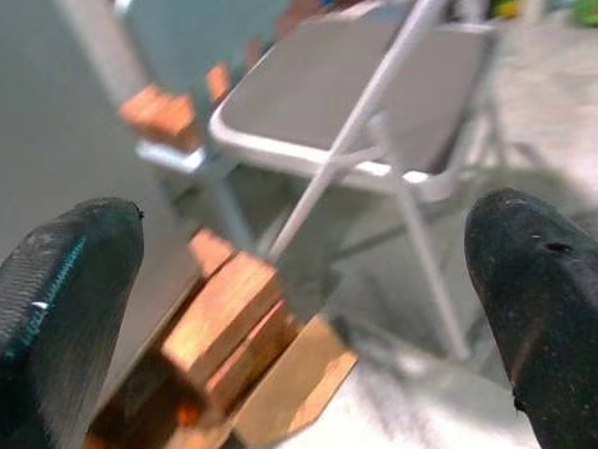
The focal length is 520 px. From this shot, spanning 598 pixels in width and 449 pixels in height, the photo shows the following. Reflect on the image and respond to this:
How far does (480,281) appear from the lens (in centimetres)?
9.7

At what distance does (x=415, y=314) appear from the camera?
2.930 feet

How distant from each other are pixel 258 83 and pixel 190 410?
52.8 cm

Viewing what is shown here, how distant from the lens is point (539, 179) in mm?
1025

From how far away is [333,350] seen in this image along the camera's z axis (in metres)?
0.854

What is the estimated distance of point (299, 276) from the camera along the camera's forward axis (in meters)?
0.990

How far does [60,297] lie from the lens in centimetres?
6.5

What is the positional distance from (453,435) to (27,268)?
2.629 feet

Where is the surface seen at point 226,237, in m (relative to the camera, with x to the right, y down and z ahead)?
(-0.134, 0.025, 0.957)

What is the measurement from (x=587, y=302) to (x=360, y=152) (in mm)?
538

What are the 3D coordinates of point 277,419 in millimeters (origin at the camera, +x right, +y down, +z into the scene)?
(-33, 293, 796)

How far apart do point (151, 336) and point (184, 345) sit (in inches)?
1.91

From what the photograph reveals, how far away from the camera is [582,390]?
7.0cm

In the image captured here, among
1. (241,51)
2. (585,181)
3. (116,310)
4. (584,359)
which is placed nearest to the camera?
(584,359)

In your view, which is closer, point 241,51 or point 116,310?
point 116,310

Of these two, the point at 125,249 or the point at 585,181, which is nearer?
the point at 125,249

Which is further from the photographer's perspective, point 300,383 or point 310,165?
point 300,383

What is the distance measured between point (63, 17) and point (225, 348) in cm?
48.8

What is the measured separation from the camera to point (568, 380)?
72 millimetres

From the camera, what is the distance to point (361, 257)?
0.987m

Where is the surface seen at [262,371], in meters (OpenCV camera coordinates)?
(-0.060, 0.238, 0.851)

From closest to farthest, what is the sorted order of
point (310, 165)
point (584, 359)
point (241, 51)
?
point (584, 359) < point (310, 165) < point (241, 51)

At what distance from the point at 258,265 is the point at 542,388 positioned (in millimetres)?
734
